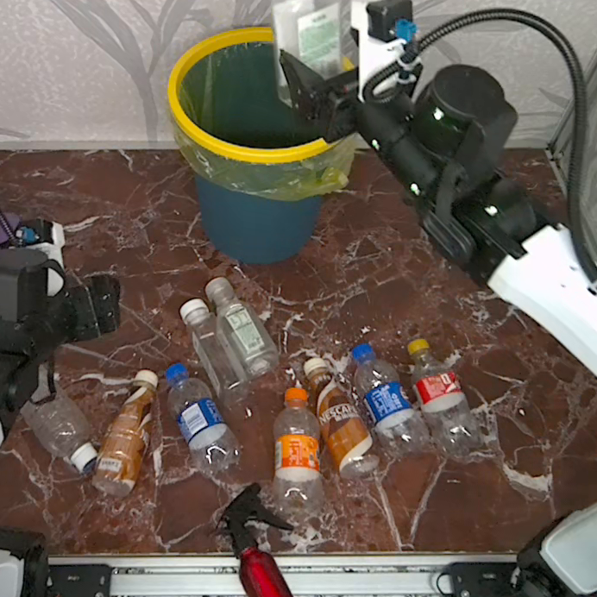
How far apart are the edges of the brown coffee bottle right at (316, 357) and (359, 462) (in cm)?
16.2
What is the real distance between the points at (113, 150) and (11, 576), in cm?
78.1
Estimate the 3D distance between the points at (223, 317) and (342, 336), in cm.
19.2
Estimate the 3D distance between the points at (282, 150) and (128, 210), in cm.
41.5
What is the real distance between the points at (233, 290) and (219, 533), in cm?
35.7
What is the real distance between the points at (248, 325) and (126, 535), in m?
0.312
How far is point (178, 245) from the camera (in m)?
1.097
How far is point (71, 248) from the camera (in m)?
1.096
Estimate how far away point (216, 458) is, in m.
0.810
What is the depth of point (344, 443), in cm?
82.5
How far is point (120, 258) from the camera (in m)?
1.081
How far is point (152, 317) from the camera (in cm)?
100.9
